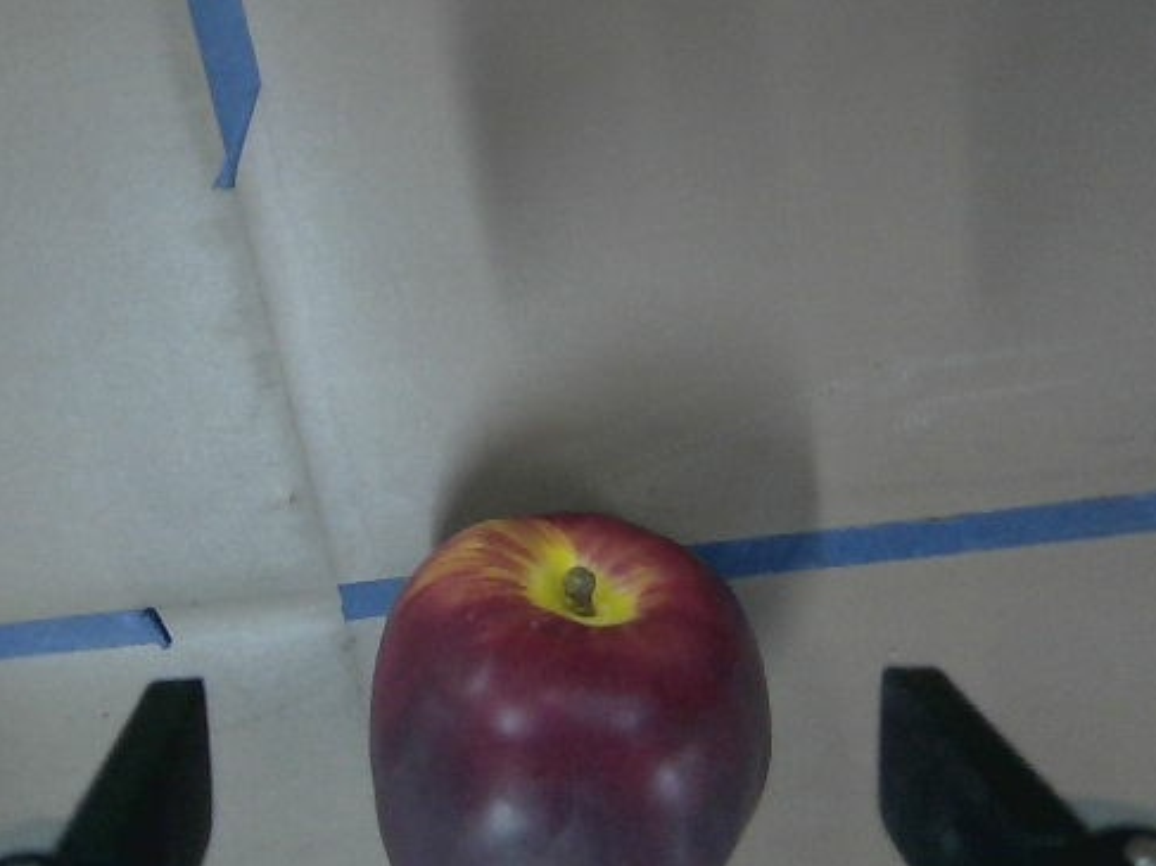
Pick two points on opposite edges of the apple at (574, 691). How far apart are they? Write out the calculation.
True size ≈ 7.2 cm
Edge pixels: (373, 691), (765, 691)
Apparent size = 765 − 373 = 392 px
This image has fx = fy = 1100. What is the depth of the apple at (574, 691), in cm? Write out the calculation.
Distance = focal length × true size ÷ apparent size = 1100 × 7.2 ÷ 392 = 20.2 cm
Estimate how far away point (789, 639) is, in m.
0.24
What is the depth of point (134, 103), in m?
0.21
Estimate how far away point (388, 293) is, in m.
0.22
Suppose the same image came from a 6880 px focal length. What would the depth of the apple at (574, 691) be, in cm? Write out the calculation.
Distance = focal length × true size ÷ apparent size = 6880 × 7.2 ÷ 392 = 126.4 cm
